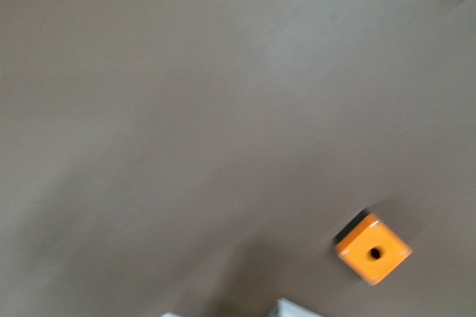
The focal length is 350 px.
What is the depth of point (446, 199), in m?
0.55
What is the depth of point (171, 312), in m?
0.61
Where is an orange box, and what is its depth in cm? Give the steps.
Position in the image: (367, 246)
Edges: (346, 226), (393, 269)
Apparent span = √((393 - 346)² + (269 - 226)²) = 64 px
Physical span ≈ 9.8 cm
Depth = focal length · physical span / apparent span = 350 · 9.8 / 64 = 53.6 cm
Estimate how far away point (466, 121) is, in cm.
51.8
